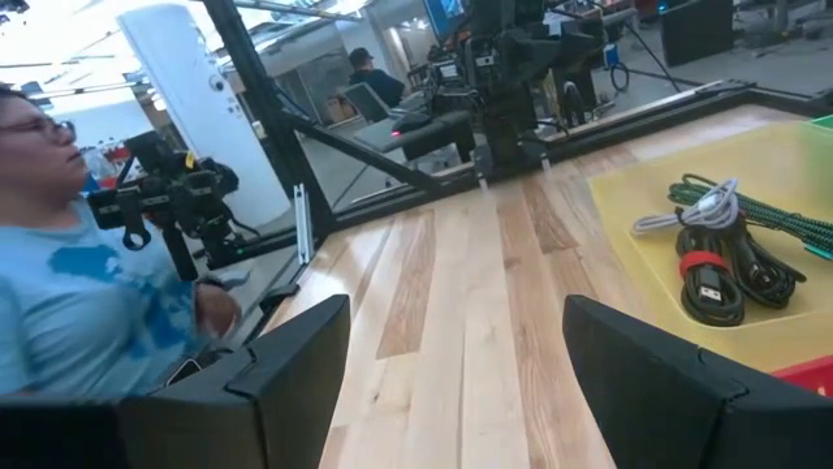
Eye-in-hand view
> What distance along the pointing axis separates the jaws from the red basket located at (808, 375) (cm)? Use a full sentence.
For the fingertips to be even with the red basket located at (808, 375), the arm must advance 7.3 centimeters.
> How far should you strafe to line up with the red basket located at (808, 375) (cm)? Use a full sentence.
Lining my fingers up with the red basket located at (808, 375) takes a sideways move of 18.0 centimeters to the right.
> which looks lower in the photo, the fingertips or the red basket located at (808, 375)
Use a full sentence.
In the photo, the red basket located at (808, 375) appears lower than the fingertips.
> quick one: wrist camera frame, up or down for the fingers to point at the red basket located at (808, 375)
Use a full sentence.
In image space, the end effector points at the red basket located at (808, 375) after moving down.
